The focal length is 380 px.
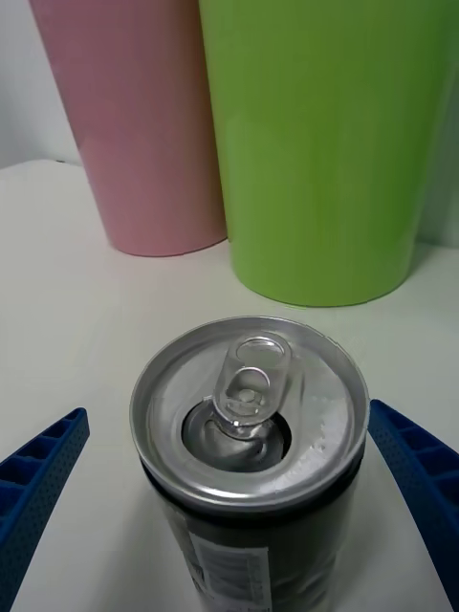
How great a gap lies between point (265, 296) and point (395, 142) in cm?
13.2

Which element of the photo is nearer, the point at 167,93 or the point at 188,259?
the point at 167,93

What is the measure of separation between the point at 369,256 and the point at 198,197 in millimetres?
156

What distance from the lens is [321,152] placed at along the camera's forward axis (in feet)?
0.674

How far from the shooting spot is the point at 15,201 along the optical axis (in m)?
0.542

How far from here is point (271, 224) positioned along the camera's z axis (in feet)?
0.799

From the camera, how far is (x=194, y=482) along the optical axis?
0.233 ft

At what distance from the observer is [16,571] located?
0.088 metres

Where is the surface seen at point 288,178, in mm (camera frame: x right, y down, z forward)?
(37, -76, 219)

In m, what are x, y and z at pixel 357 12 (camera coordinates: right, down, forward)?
(0.059, -0.134, 0.168)

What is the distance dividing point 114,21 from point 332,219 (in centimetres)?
19.4

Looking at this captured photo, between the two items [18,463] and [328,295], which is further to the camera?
[328,295]

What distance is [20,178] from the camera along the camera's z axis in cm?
64.1

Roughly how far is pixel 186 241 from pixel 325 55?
196 mm

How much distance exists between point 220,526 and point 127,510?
0.383 ft

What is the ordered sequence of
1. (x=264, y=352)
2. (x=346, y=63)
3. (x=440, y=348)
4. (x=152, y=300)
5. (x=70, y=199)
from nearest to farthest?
(x=264, y=352) → (x=346, y=63) → (x=440, y=348) → (x=152, y=300) → (x=70, y=199)

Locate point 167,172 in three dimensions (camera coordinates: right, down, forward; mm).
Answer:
(-47, -111, 305)

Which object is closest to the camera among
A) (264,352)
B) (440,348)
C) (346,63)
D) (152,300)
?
(264,352)

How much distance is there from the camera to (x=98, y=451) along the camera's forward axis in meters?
0.193

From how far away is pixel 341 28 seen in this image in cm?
17.1

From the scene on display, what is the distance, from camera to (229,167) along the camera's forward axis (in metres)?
0.247

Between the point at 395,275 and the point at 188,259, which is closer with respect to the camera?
the point at 395,275

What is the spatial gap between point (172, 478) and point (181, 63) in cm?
28.1
